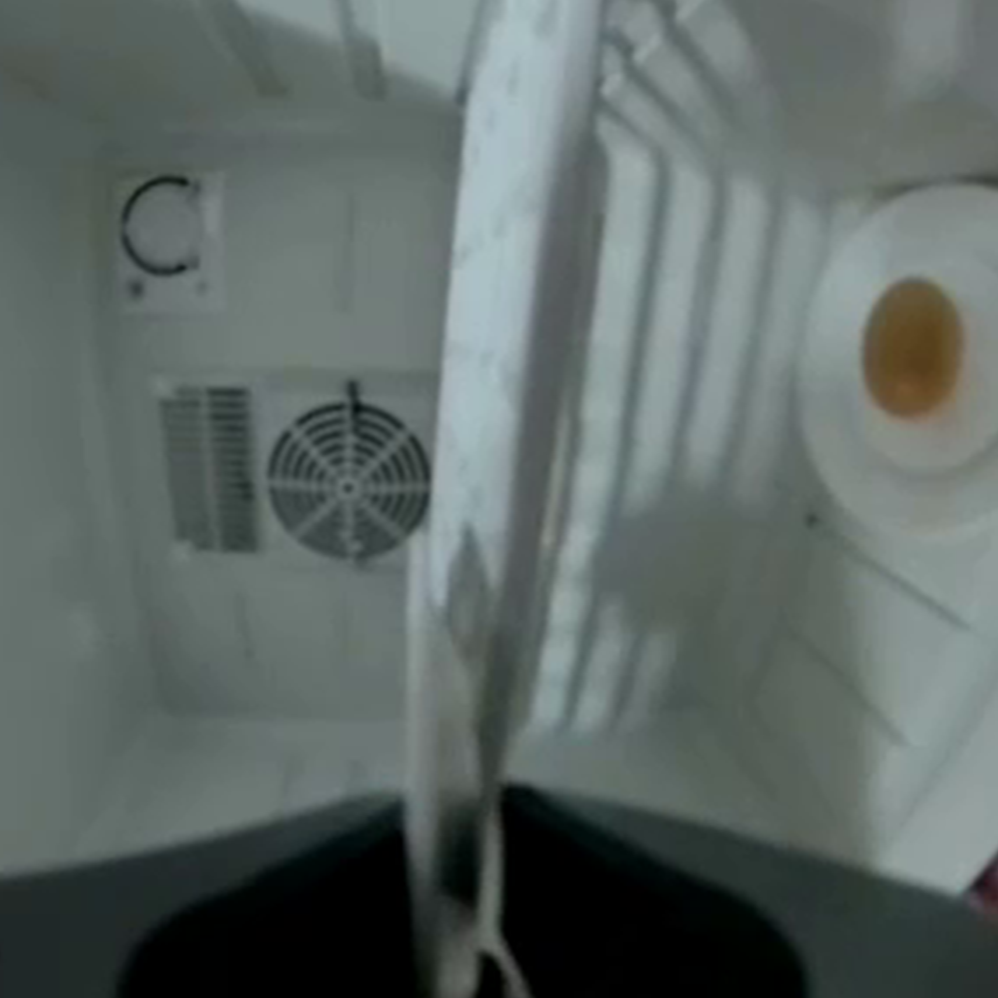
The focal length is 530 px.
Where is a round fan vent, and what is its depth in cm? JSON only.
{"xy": [348, 467], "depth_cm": 25.0}
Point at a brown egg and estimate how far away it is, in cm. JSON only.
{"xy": [929, 348], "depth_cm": 16.2}
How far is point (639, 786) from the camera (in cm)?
30.3
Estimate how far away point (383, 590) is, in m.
0.290
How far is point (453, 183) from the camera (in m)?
0.213
